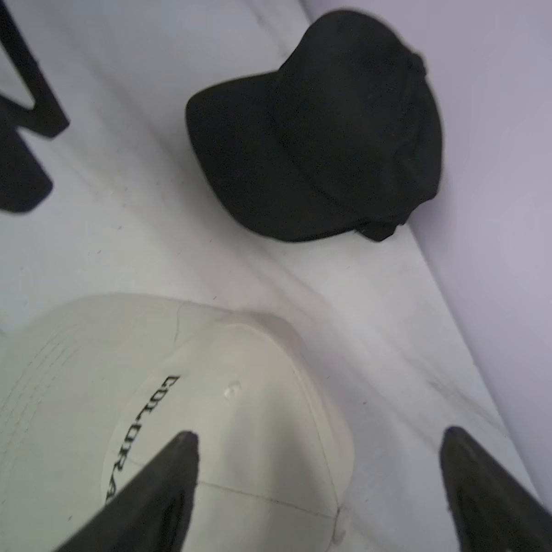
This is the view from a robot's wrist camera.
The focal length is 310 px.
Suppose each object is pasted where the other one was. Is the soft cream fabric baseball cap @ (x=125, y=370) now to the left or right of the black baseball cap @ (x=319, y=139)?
right
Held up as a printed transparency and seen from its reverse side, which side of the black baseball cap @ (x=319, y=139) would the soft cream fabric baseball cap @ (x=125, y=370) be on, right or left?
right
